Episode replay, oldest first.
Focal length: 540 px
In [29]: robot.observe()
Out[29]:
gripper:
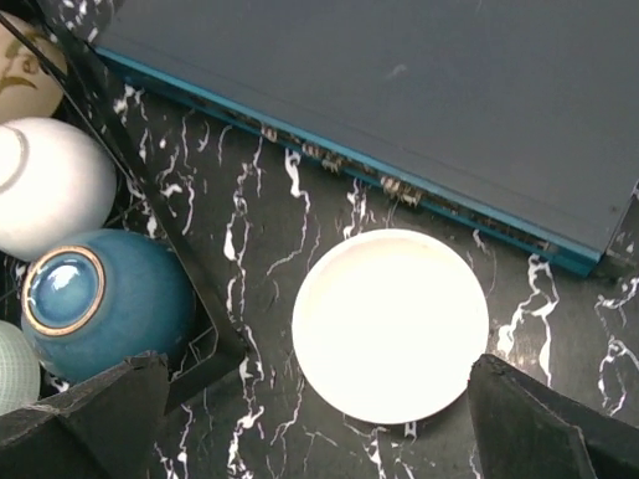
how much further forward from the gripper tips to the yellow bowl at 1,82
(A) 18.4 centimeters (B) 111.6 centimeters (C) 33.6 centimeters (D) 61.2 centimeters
C
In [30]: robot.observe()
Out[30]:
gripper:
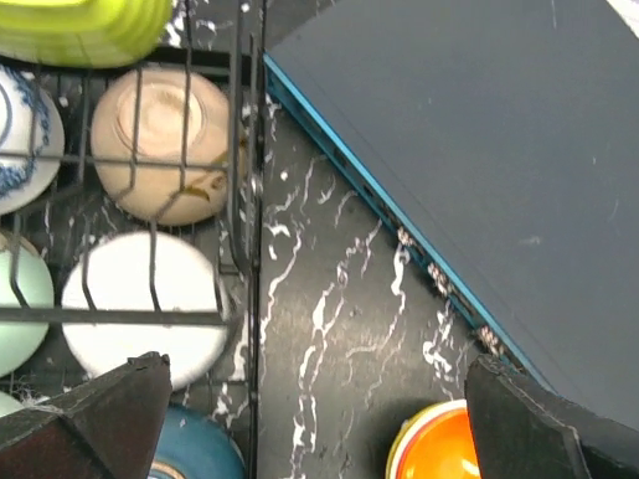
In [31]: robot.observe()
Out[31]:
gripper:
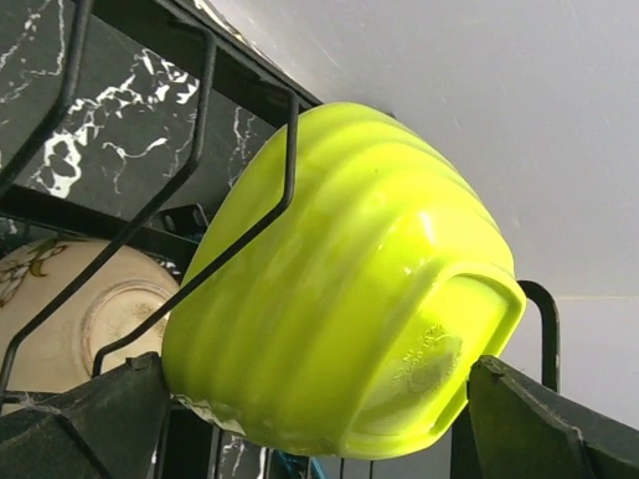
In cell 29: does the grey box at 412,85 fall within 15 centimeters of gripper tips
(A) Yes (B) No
B
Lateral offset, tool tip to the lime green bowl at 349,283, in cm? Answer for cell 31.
0.9 centimeters to the right.
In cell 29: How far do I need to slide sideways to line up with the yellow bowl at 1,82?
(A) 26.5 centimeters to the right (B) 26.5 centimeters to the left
B
